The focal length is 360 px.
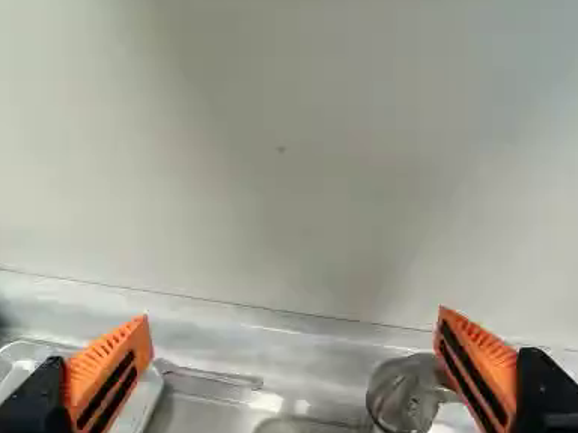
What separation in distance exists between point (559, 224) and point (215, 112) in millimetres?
247

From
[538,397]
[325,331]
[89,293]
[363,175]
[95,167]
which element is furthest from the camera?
[89,293]

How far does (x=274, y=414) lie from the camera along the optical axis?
396 mm

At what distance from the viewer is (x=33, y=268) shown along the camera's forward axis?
0.43 meters

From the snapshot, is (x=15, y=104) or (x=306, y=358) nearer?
(x=15, y=104)

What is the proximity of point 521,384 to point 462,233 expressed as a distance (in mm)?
169

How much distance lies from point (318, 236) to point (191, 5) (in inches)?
7.16

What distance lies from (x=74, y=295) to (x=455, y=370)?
0.42m

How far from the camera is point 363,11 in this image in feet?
0.62

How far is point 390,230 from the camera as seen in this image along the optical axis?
281mm

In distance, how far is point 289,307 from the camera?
38.0 centimetres

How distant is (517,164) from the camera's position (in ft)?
0.74

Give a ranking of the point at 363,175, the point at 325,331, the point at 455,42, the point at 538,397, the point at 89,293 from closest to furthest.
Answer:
the point at 538,397, the point at 455,42, the point at 363,175, the point at 325,331, the point at 89,293

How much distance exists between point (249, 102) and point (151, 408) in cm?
34.7

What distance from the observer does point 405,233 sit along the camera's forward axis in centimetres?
28.0

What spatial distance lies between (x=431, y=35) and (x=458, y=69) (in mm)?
24

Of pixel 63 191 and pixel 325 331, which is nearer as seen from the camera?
pixel 63 191

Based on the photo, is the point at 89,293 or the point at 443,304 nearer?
the point at 443,304

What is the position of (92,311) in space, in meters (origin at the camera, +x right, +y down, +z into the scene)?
(-0.234, 0.115, 0.422)

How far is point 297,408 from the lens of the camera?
1.313 feet

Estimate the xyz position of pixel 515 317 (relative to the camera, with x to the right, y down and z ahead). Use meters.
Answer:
(0.207, 0.093, 0.322)

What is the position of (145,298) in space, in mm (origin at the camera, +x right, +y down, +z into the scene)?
(-166, 96, 411)

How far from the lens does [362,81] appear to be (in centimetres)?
21.1
